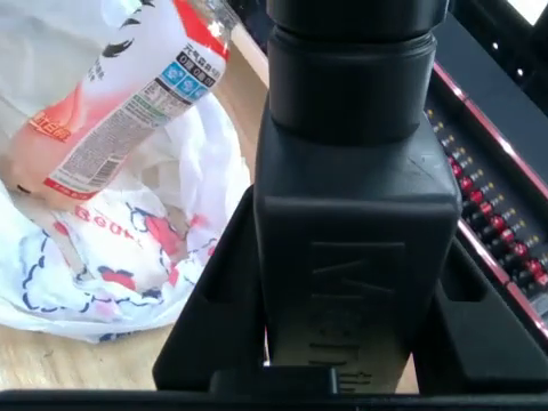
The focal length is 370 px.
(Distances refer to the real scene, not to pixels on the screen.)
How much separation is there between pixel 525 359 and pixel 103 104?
25.0cm

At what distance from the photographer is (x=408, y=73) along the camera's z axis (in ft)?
0.199

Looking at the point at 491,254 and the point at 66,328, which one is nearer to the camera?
the point at 66,328

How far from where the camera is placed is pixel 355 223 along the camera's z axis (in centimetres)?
6.0

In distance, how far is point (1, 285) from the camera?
0.637ft

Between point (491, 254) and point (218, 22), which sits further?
point (491, 254)

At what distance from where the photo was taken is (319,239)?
0.205 feet

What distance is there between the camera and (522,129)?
6.813ft

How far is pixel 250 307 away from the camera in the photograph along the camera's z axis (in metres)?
0.077

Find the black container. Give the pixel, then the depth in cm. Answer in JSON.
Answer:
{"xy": [352, 206], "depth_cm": 5.9}

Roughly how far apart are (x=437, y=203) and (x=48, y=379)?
22.2 cm

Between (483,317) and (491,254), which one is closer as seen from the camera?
(483,317)

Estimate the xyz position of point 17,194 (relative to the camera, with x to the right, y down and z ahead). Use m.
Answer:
(-0.171, -0.007, 0.263)

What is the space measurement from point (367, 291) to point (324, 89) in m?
0.038

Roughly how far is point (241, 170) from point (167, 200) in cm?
8.2

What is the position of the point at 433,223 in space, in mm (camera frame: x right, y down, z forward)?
(26, 3, 59)

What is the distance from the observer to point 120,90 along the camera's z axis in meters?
0.235

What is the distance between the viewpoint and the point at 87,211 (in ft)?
1.000

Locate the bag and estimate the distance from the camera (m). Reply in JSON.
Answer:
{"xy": [9, 263], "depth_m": 0.204}
